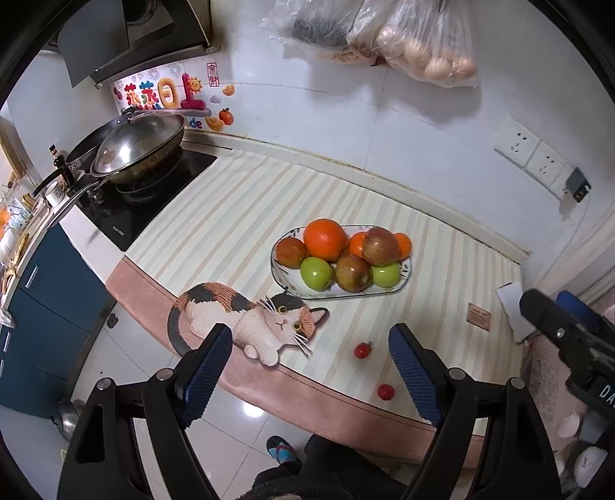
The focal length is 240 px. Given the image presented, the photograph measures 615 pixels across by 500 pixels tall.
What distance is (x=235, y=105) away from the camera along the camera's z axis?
54.8cm

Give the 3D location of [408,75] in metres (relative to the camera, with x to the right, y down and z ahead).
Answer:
(0.191, -0.360, 0.322)

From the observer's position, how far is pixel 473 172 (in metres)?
0.41

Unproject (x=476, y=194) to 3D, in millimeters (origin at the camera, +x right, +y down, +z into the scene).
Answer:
(403, -162, 447)

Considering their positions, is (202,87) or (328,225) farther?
(202,87)

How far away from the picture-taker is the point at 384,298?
432 millimetres

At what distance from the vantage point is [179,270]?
1.447 ft

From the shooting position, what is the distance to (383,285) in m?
0.41

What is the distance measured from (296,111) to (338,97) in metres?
0.12

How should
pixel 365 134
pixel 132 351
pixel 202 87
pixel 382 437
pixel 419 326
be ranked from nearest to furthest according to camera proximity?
1. pixel 382 437
2. pixel 419 326
3. pixel 365 134
4. pixel 202 87
5. pixel 132 351

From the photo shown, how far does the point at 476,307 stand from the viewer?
0.42 metres

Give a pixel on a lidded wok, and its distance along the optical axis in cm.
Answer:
(138, 148), 42.1 cm

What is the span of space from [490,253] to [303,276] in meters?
0.52

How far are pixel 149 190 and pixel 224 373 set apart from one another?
1.723 ft

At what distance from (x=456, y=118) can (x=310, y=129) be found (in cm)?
35.3

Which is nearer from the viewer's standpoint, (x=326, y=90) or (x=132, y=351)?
(x=326, y=90)

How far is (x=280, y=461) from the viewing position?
75.6cm

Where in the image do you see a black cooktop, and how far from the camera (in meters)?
[127,215], 0.515 meters

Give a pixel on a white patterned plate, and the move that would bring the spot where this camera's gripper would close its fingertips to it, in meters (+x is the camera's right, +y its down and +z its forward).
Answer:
[356, 292], offset (0.084, 0.021, 0.280)

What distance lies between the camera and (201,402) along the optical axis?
2.83 inches
